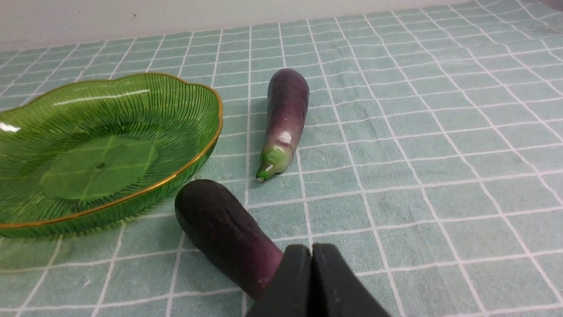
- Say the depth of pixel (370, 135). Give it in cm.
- 42.7 cm
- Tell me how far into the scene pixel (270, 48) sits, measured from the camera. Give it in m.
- 0.662 m
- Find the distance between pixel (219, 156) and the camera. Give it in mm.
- 422 mm
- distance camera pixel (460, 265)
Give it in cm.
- 28.4 cm
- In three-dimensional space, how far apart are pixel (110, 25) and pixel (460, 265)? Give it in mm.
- 701 mm
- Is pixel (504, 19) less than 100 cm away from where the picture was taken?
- Yes
